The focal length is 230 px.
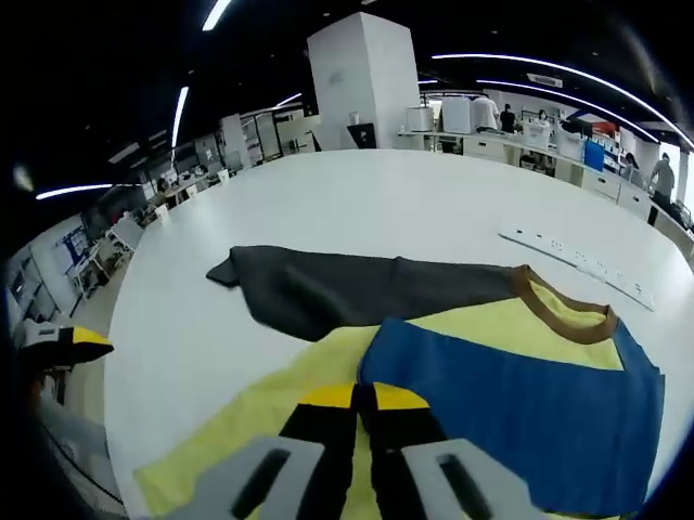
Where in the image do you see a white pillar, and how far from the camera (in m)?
[363,87], 1.904 m

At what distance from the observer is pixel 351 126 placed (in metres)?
2.036

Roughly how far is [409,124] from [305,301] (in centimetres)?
255.1

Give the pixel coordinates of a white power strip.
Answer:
(575, 260)

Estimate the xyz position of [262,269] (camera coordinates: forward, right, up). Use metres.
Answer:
(0.265, -0.119, 0.010)

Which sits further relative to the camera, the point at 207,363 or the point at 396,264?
the point at 396,264

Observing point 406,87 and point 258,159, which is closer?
point 406,87

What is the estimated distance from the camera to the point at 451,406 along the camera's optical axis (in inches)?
4.76

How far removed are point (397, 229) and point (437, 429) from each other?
282 millimetres

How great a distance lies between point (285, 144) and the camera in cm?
504.0

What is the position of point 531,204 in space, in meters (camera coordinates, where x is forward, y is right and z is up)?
(0.353, 0.353, 0.150)

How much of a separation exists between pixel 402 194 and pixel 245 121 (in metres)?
6.349

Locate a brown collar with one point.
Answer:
(564, 308)

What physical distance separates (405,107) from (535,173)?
2434mm

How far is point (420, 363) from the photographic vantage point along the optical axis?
14.7 centimetres

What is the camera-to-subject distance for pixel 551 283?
0.623 ft

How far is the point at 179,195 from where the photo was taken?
10.345 feet

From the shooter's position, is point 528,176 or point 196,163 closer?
point 528,176

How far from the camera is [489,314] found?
17.4cm

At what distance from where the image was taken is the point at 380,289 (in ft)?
0.720
